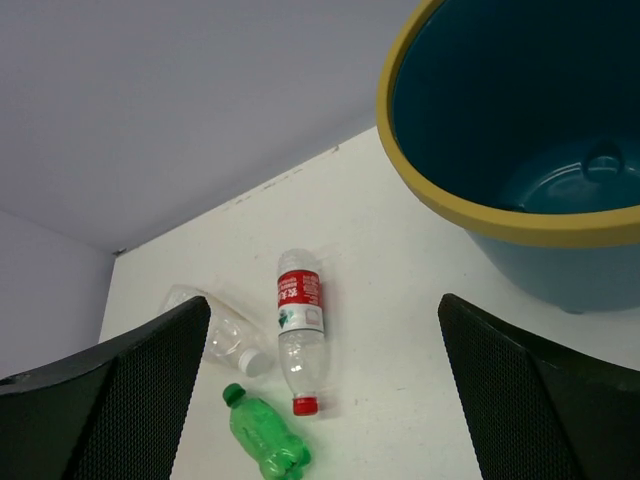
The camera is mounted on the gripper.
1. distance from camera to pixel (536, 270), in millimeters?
The camera is 280mm from pixel (536, 270).
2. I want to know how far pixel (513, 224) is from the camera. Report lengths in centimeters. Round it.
19cm or so.
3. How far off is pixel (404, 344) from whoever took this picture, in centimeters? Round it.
Somewhere near 49cm.
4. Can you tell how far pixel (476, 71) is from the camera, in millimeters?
Roughly 347mm from the viewpoint.
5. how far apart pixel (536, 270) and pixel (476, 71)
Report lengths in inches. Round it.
The distance is about 7in.
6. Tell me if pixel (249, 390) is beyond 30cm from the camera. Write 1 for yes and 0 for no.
1
